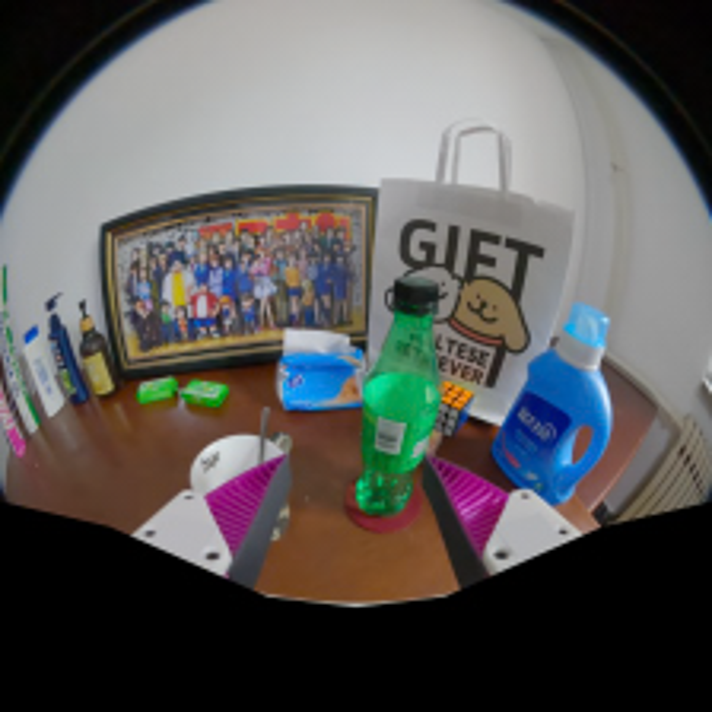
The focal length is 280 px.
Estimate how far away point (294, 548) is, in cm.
23.3
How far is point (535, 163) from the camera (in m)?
0.61
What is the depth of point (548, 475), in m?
0.25
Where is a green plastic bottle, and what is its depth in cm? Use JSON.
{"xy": [402, 395], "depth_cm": 19.1}
